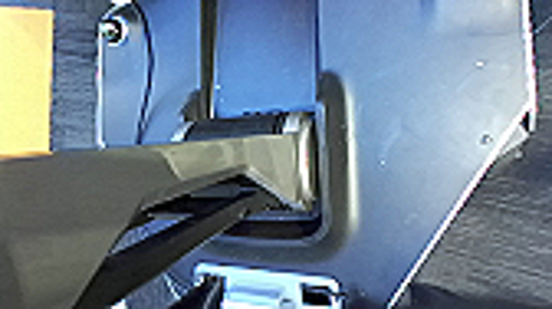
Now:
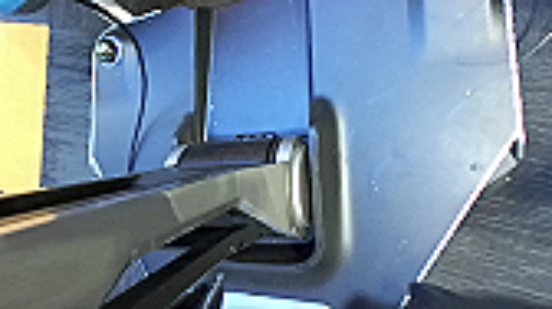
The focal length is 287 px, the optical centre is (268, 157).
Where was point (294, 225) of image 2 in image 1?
[300, 197]
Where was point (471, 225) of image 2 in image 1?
[477, 205]
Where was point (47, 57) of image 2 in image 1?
[52, 41]
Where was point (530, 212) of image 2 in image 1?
[540, 192]
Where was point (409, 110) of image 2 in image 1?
[418, 83]
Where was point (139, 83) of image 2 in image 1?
[146, 63]
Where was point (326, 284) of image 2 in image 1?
[333, 257]
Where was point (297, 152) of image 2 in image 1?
[304, 126]
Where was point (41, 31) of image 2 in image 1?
[44, 14]
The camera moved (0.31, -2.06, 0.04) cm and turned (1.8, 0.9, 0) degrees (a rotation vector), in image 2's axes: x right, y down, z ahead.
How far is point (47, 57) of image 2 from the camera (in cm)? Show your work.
Match in image 1: (52, 41)
Lens distortion: small
With the camera's turn undone = (52, 41) rotated by (-1.8, -0.9, 0) degrees = (48, 50)
Parallax in y = 50 - 57 = -7 px, too small to triangulate
Depth ≈ 97.1 cm
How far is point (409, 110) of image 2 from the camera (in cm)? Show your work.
Match in image 1: (418, 83)
Lens distortion: small
With the camera's turn undone = (418, 83) rotated by (-1.8, -0.9, 0) degrees = (411, 93)
Parallax in y = 93 - 110 = -17 px
Pixels from centre = 93 - 157 = -64 px
Depth = (focal length * move down - pixels from centre * move ahead) / parallax = (287 * (-2.06) - (-64) * 0.04) / (-17) = (-591.22 - (-2.56)) / (-17) = -588.66 / (-17) = 34.6 cm
